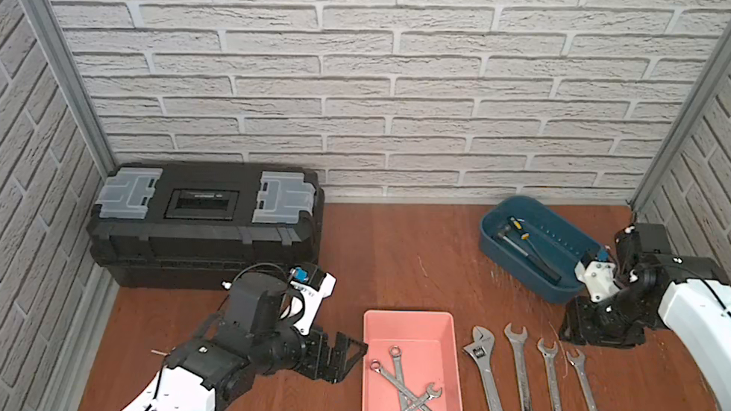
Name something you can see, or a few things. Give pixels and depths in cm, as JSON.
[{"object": "adjustable steel wrench", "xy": [479, 350], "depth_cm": 98.3}, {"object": "black tool in teal box", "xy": [513, 230], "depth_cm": 117.0}, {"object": "teal plastic storage box", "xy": [524, 237], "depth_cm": 115.5}]
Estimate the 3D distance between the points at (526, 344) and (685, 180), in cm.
48.5
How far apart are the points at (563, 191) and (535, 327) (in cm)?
39.1
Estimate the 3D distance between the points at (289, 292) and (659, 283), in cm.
42.9
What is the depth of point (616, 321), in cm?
73.0
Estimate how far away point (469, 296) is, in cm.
108.1
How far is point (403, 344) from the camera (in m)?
0.998
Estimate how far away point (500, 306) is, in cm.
106.3
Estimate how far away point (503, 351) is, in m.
0.988
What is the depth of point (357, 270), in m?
1.115
